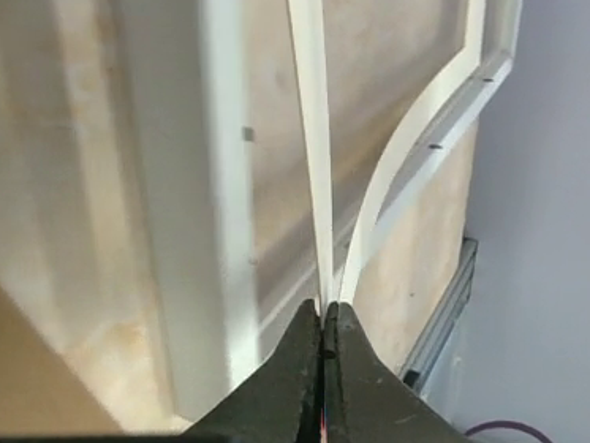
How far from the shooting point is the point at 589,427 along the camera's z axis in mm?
795

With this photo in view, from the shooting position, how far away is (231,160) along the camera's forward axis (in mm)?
191

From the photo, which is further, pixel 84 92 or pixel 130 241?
pixel 130 241

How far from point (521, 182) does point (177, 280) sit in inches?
22.02

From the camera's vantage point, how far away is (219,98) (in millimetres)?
178

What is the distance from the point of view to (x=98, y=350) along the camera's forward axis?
19.8cm

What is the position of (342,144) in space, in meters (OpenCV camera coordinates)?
(0.023, -0.037, 0.331)

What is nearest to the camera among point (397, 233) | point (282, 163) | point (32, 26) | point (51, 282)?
point (32, 26)

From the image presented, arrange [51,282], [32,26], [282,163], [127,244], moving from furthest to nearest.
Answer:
[282,163], [127,244], [51,282], [32,26]

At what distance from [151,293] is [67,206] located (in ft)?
0.166

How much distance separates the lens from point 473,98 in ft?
1.521

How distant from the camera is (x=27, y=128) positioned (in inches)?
6.19

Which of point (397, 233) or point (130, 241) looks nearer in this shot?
point (130, 241)

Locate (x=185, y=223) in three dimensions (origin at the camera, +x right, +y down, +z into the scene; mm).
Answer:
(-31, 1, 199)

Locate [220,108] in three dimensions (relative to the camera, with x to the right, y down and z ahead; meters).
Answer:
(-0.019, -0.030, 0.180)

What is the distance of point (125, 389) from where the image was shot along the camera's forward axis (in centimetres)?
21.5

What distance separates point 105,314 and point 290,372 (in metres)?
0.110

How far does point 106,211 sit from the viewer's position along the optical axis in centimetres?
18.8

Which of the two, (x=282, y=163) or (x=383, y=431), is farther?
(x=282, y=163)

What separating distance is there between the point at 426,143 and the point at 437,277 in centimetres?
23.9

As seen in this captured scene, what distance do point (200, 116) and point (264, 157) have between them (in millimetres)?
86

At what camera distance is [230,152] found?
19.0cm

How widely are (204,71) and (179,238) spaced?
5.4cm
